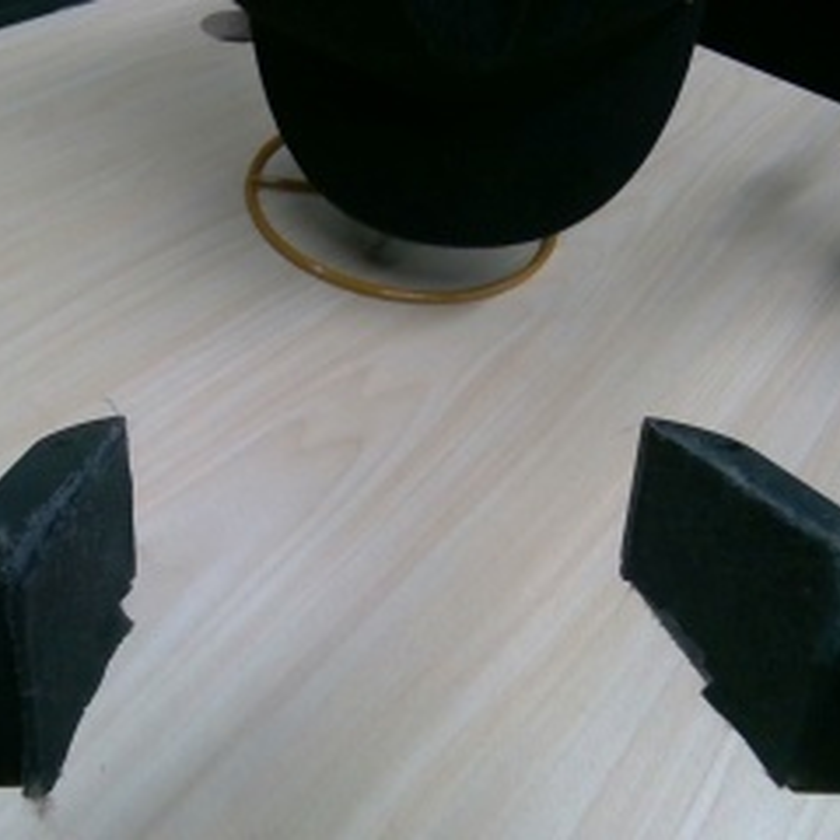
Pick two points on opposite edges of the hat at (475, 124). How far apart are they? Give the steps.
Real size ≈ 15.1 cm
Edges: (278, 124), (663, 124)
Size in the image = 663 − 278 = 385 px
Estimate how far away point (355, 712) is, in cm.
22.6
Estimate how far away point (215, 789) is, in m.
0.209
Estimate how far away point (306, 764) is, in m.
0.215
